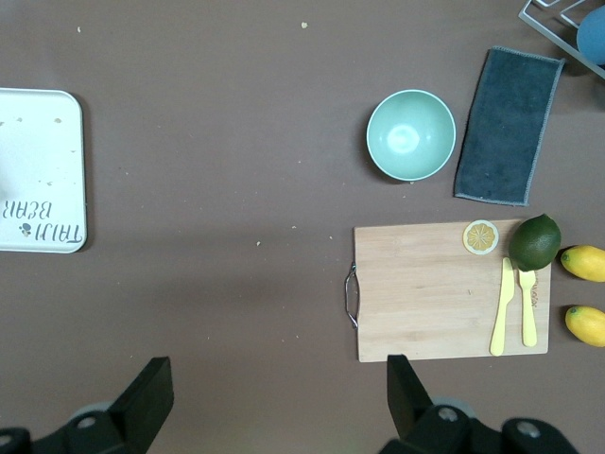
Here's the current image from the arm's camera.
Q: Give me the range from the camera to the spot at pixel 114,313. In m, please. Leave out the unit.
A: 0.639
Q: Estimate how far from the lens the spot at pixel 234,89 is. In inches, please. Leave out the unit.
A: 23.1
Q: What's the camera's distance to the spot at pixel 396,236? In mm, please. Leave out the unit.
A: 603
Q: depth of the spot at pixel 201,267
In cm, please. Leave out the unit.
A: 62.6
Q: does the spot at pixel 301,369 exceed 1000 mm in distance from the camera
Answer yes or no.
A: no
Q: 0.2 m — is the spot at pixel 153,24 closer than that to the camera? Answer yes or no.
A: no
